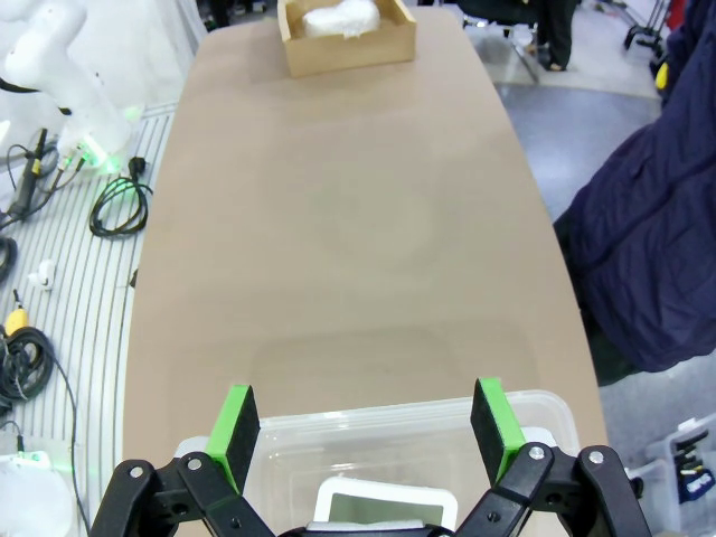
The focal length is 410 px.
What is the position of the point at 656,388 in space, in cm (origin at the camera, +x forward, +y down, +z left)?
(126.2, 43.5, -116.8)

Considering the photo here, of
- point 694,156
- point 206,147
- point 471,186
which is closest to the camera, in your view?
point 694,156

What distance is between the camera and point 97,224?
72.7 cm

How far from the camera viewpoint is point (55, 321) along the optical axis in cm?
64.5

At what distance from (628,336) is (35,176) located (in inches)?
51.68

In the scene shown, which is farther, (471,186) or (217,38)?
(217,38)

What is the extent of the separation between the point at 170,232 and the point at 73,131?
1.576 feet

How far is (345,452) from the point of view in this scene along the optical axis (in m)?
0.428

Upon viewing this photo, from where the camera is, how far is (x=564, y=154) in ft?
5.876

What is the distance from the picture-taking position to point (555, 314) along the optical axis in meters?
0.478

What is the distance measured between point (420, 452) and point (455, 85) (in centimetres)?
61.0

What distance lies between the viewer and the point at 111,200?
75.9 cm

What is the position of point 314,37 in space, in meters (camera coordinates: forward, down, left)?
(0.625, -0.420, 0.077)

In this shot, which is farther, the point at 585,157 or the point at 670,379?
the point at 585,157

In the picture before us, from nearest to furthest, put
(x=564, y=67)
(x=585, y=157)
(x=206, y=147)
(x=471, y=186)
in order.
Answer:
(x=471, y=186) < (x=206, y=147) < (x=585, y=157) < (x=564, y=67)

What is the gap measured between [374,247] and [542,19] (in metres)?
2.189

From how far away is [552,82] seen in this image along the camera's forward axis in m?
2.043

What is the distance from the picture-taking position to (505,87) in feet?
6.539

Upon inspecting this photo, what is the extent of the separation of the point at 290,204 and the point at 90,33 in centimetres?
174.7

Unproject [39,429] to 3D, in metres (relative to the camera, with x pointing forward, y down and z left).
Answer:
(0.546, 0.277, 0.586)

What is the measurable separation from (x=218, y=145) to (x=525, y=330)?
0.547 metres

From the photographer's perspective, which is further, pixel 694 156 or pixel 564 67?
pixel 564 67

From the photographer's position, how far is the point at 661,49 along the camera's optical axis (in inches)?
86.77
